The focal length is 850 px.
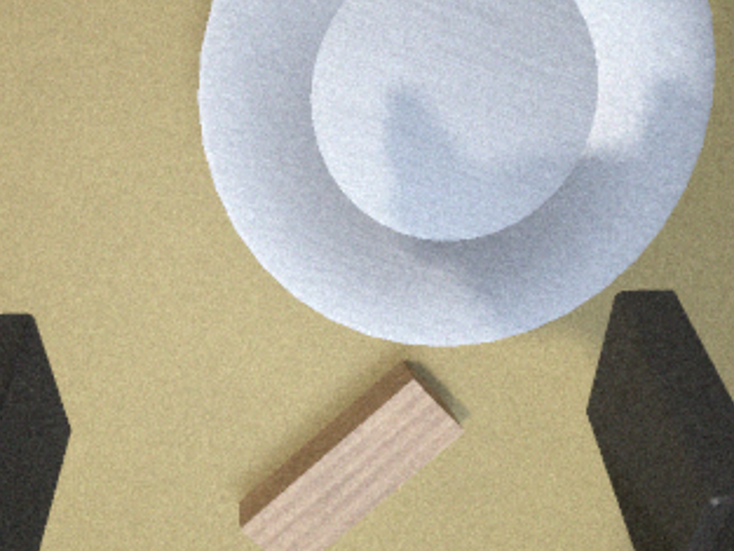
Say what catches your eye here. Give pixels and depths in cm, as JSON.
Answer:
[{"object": "plate", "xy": [456, 80], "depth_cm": 39.3}, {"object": "block", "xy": [348, 467], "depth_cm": 41.8}]

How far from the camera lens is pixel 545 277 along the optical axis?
1.377ft

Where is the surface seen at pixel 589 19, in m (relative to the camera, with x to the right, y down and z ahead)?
(0.102, -0.117, 0.394)

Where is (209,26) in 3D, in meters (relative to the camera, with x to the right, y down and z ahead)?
(-0.067, -0.106, 0.357)

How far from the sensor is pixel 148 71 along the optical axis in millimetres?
373

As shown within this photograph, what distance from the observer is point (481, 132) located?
15.83 inches

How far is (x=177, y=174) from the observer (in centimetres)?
38.9

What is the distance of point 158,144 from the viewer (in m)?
0.383

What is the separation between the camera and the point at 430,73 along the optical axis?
39.0 centimetres

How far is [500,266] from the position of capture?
1.370ft

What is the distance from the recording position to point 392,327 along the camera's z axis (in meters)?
0.411
